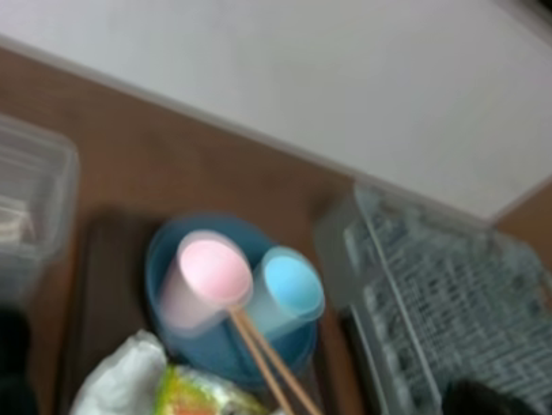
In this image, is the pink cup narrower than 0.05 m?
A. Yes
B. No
B

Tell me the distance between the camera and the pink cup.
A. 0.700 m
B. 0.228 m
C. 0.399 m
C

